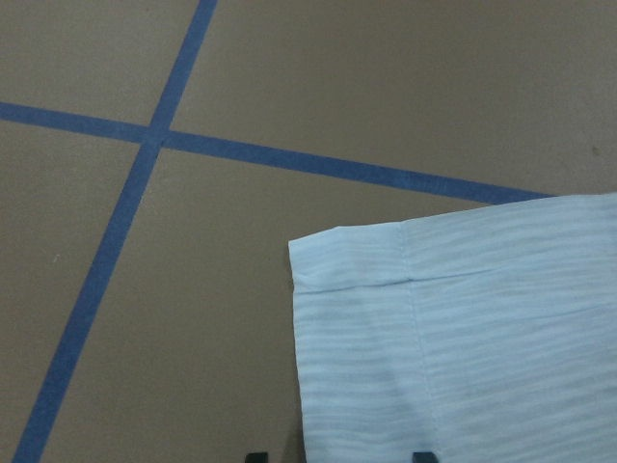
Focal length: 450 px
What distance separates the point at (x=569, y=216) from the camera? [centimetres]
It's roughly 19.2 cm from the lens.
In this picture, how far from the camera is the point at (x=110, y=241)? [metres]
Roughly 0.193 m.
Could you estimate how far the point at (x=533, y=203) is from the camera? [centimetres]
Somewhere near 19.4 cm.
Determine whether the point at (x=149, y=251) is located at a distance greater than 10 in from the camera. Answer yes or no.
no
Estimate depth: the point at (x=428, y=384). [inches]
I'd say 6.6 in.
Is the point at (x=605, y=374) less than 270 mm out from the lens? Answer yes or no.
yes
